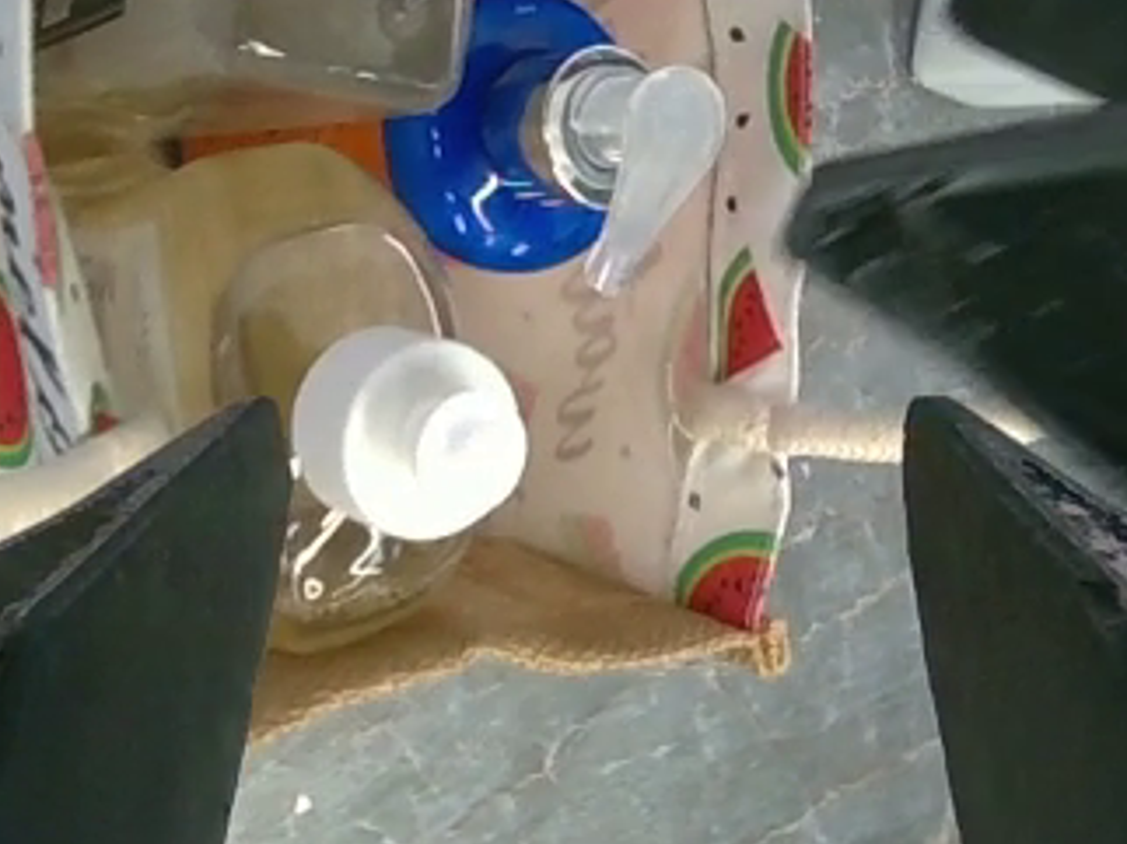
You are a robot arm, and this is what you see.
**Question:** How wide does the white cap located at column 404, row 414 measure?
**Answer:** 3.6 centimetres

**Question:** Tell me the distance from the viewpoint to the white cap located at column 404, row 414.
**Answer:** 19.9 centimetres

